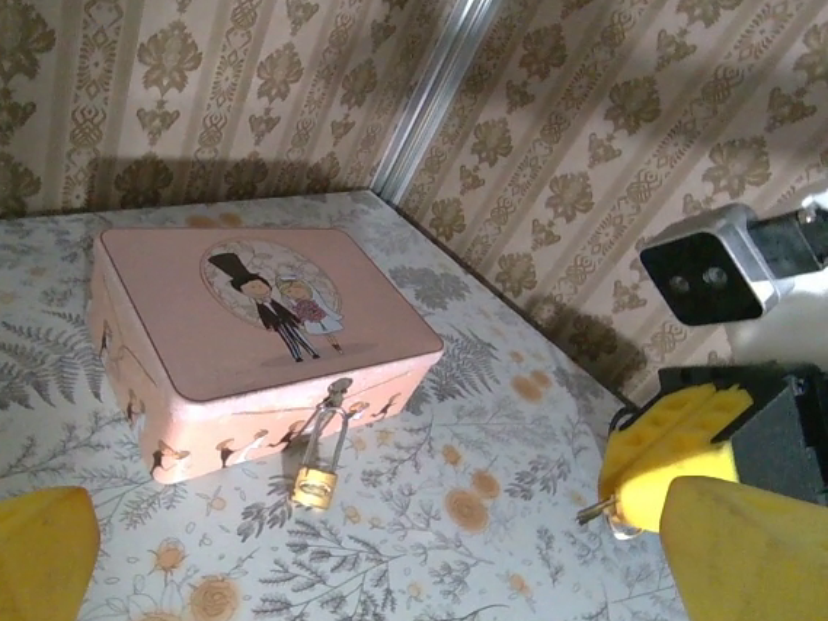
Question for the scene: gripper goes 42 cm ahead in its facing direction — is the padlock at (317, 482) still beyond it?
A. No
B. Yes
A
How far to the left or right of where the gripper is pointing is the pink tin box at (248, 309)?
A. right 9 cm
B. left 9 cm
B
Where does the padlock at (317, 482) sit laterally compared with the fingertips?
A. right 4 cm
B. left 4 cm
B
Distance from the jaw tips to the pink tin box at (248, 309) along the approach axis?
A. 31 cm
B. 64 cm
C. 133 cm
A
